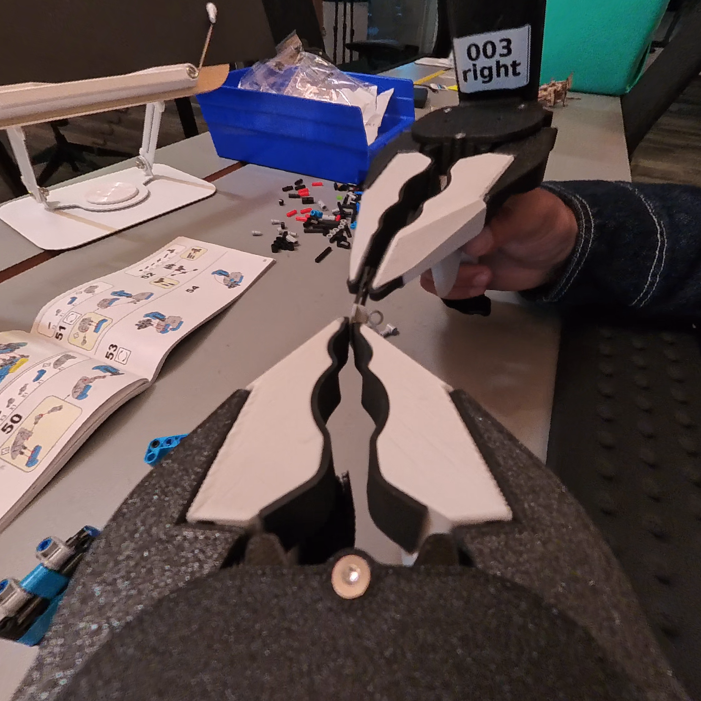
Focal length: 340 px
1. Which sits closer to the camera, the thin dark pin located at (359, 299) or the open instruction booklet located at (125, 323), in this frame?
thin dark pin
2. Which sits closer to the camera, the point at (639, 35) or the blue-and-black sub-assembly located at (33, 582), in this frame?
blue-and-black sub-assembly located at (33, 582)
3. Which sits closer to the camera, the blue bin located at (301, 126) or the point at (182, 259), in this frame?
point at (182, 259)
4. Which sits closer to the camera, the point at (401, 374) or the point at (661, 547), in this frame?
point at (401, 374)
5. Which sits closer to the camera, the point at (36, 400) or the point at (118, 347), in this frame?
point at (36, 400)
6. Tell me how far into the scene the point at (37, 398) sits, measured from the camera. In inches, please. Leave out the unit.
8.9
